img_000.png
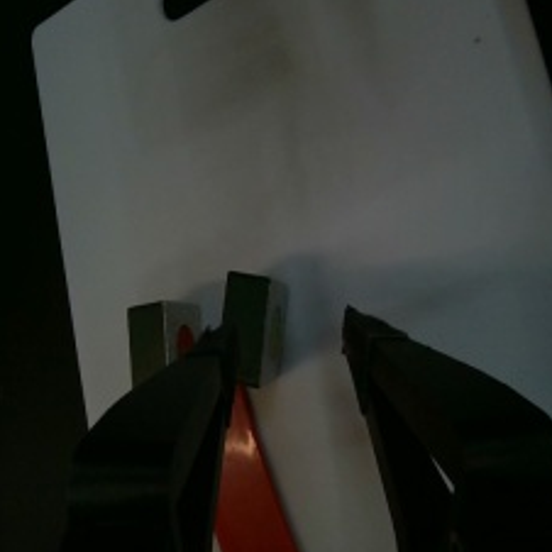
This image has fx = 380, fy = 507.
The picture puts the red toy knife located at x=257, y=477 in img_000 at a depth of 19.2 centimetres.
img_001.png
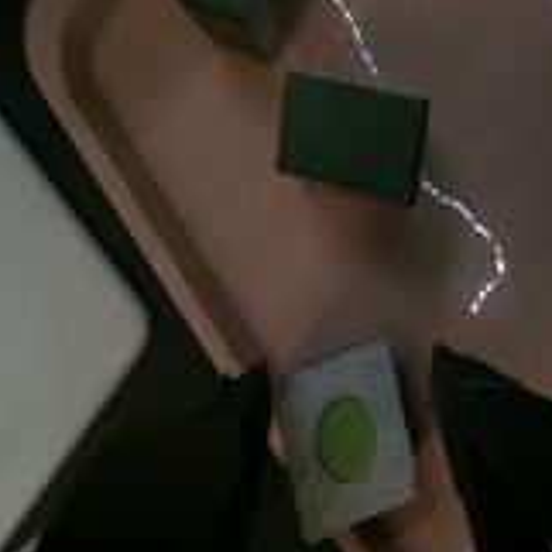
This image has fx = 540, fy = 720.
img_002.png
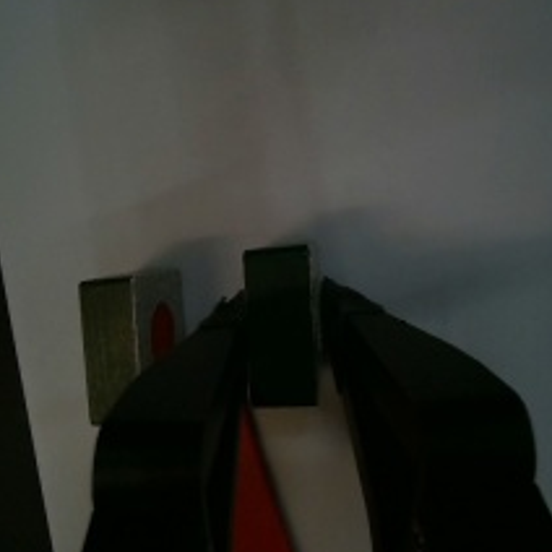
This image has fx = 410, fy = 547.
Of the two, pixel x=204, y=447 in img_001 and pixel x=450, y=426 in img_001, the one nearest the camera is pixel x=204, y=447 in img_001.
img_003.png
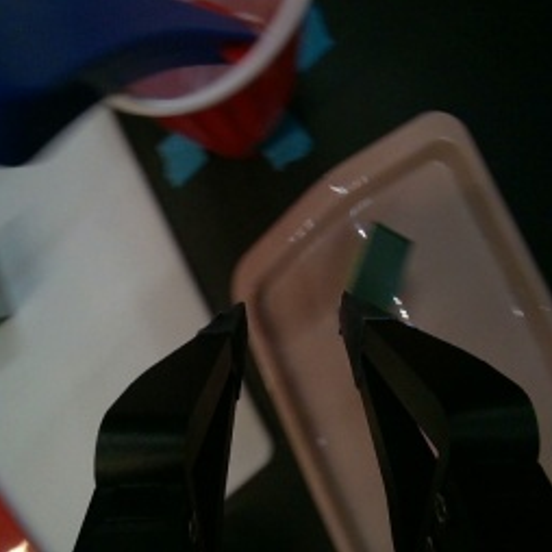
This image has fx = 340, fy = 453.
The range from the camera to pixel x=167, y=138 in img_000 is 22.6 centimetres.
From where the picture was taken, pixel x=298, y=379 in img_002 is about 11.7 centimetres away.
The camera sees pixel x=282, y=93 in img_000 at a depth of 20.8 centimetres.
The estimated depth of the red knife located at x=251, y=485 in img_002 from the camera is 16.2 centimetres.
